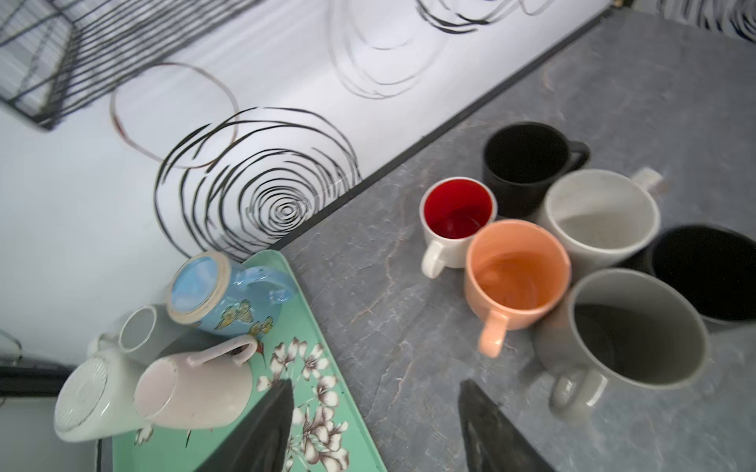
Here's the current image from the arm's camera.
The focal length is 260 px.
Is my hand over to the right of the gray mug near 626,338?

No.

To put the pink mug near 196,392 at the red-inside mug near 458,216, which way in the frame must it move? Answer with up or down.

up

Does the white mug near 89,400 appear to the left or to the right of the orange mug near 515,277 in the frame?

left

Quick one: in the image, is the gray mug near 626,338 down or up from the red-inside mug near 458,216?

down

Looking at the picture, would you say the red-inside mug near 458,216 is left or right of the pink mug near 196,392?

right

